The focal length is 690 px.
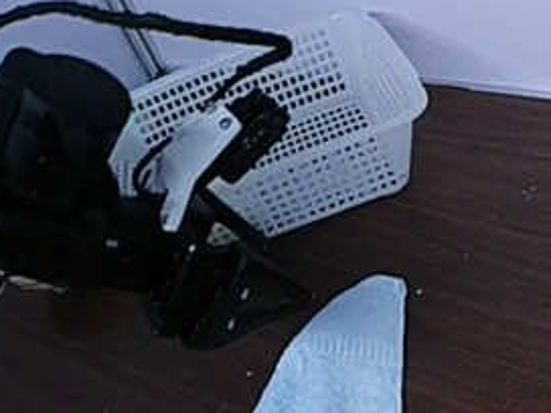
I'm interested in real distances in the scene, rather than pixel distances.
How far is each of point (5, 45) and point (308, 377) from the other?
0.667 metres

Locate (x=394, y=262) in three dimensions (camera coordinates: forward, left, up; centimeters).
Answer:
(60.3, -10.5, -4.8)

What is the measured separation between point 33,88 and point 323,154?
1.068ft

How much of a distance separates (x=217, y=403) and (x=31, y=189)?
0.296 m

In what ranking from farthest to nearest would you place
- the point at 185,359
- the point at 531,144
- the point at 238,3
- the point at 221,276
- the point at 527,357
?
the point at 238,3, the point at 531,144, the point at 185,359, the point at 527,357, the point at 221,276

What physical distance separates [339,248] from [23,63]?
0.390m

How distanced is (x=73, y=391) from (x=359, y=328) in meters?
0.277

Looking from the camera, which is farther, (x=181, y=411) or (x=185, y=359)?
(x=185, y=359)

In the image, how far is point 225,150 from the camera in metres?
0.382

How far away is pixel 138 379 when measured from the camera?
1.970 ft

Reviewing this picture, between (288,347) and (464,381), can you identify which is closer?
(464,381)

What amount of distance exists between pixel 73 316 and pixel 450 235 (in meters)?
0.391

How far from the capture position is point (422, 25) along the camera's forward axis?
0.773 metres

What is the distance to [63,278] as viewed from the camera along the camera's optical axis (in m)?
0.363

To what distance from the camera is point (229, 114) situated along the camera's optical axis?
15.30 inches

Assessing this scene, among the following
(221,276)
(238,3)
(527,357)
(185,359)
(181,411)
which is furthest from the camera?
(238,3)

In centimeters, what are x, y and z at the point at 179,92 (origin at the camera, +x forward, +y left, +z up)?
(79.9, 11.1, 13.6)

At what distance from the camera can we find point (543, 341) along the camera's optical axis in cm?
49.0

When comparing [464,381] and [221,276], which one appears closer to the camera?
[221,276]

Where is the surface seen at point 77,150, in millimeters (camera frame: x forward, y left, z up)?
(309, 91, 27)

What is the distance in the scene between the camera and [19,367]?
0.665m

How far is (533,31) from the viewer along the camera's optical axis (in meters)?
0.688

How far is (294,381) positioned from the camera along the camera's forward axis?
0.534 meters
